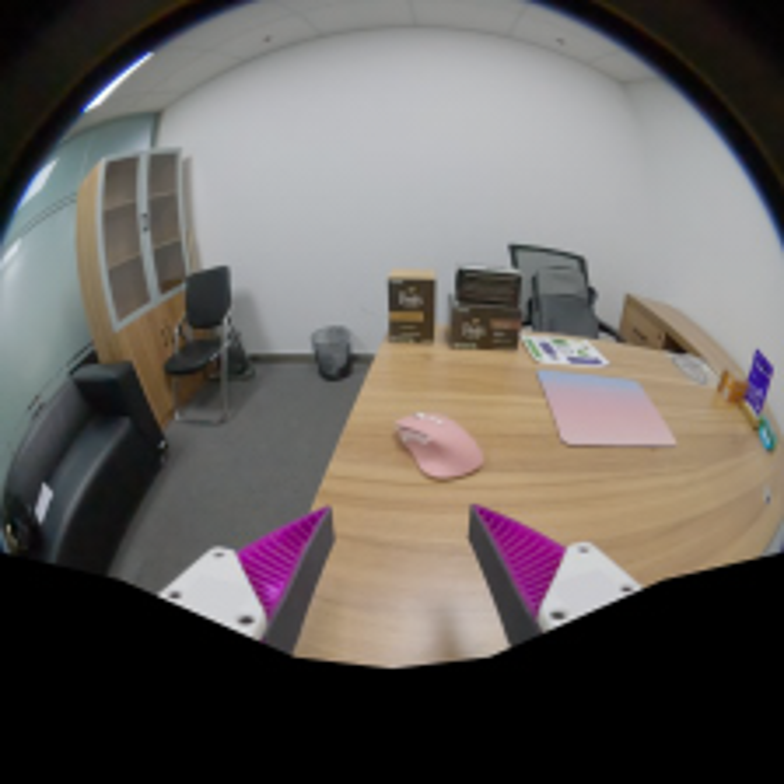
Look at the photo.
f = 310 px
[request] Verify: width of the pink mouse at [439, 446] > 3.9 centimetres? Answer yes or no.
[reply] yes
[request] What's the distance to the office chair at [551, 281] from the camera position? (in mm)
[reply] Its depth is about 1176 millimetres.
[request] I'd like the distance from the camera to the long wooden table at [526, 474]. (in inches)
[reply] That's 13.6 inches.
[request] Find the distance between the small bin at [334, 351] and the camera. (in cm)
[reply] Around 180.2 centimetres.
